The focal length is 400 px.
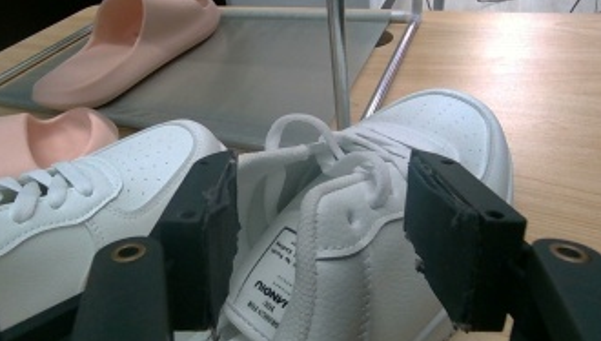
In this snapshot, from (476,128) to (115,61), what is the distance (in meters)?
0.361

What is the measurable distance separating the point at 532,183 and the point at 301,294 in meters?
0.208

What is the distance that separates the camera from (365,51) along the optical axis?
412mm

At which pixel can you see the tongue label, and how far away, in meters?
[274,279], 0.161 meters

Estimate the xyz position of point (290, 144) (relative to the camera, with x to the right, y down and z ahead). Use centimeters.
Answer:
(-0.4, -1.1, 17.2)

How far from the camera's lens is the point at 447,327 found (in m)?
0.181

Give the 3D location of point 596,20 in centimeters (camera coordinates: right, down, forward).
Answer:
(29.7, -15.0, 39.9)

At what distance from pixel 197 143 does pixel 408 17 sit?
1.049 feet

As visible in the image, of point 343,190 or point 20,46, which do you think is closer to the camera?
point 343,190

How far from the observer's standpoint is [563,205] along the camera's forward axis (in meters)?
0.242

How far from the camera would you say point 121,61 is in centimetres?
40.2

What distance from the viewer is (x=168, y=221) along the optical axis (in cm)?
7.0

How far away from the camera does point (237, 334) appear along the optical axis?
164 millimetres

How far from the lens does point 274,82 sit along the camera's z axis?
0.390 meters

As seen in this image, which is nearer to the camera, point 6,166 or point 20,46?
point 6,166

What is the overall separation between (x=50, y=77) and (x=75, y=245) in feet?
0.930

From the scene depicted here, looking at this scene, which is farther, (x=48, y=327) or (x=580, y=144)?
(x=580, y=144)

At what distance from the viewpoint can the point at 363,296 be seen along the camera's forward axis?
123 mm
